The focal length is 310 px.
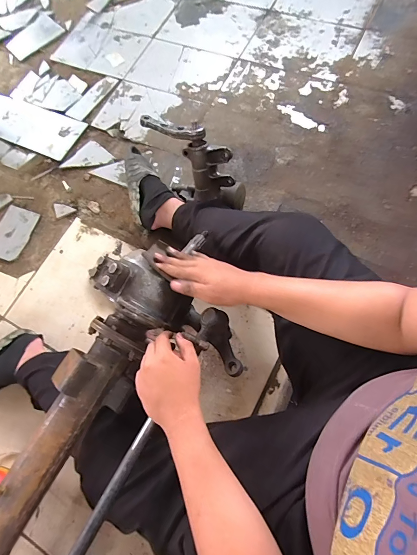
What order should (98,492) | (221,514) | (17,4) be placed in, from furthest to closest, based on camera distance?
1. (17,4)
2. (98,492)
3. (221,514)

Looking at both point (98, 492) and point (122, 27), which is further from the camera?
point (122, 27)

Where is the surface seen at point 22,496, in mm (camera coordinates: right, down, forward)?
(-303, 357, 494)

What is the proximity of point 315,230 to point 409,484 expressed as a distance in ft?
1.487

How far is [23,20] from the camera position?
1291 millimetres

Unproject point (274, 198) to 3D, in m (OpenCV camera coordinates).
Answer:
(0.209, -0.250, 0.981)

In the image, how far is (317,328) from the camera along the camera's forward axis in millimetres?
505

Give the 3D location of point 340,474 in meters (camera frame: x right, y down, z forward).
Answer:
(0.146, 0.218, 0.341)

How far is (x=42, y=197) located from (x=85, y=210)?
16.5 cm

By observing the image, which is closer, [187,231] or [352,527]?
[352,527]

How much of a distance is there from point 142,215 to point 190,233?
17.3 centimetres

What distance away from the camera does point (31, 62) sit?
1.221m

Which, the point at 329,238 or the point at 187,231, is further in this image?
the point at 187,231

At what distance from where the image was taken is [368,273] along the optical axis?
554 mm

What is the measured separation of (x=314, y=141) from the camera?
3.340 feet

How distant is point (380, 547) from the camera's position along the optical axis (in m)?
0.227

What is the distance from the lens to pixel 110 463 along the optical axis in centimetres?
57.9

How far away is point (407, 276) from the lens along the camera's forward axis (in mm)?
845

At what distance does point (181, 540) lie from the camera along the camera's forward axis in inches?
17.29

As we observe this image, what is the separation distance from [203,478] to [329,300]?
31.2 cm

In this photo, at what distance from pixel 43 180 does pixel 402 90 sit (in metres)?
1.250

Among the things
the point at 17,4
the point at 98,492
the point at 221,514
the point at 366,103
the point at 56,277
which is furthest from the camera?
the point at 17,4

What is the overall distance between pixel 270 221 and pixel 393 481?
0.510 meters
